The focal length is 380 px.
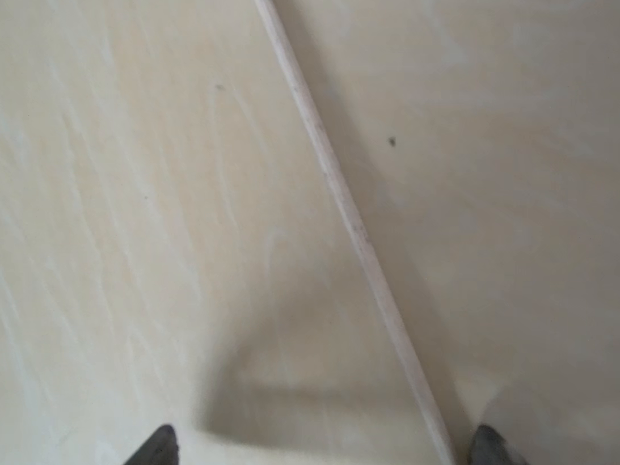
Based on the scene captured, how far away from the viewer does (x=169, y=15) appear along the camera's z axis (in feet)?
0.336

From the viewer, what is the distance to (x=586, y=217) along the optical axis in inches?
3.10

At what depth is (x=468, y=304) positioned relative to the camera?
8.7cm

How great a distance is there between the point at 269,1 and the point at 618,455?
0.399ft

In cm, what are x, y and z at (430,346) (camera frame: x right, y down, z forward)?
(2.9, 2.5, 9.0)

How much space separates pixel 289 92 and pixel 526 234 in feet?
0.208

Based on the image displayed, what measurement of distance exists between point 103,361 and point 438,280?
9.9 cm

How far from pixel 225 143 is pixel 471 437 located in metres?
0.090

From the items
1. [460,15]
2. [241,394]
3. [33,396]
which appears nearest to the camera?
[460,15]

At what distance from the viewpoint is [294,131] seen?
95mm

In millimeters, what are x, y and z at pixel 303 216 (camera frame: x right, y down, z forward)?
(-2, -4, 96)

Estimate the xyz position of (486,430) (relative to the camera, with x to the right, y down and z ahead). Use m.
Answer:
(0.041, 0.043, 0.088)

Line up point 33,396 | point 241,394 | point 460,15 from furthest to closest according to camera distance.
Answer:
point 33,396 > point 241,394 > point 460,15

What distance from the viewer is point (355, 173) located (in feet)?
0.305

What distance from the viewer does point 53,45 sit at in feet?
0.381

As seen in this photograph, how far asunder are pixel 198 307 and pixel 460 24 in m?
0.092

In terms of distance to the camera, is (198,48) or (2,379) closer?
(198,48)

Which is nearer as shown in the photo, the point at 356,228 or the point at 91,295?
the point at 356,228

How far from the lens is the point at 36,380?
12.5 centimetres

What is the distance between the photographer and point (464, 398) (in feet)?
0.290

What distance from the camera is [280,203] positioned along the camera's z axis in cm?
9.8

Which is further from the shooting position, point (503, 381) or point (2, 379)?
point (2, 379)

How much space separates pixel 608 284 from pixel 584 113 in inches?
1.33
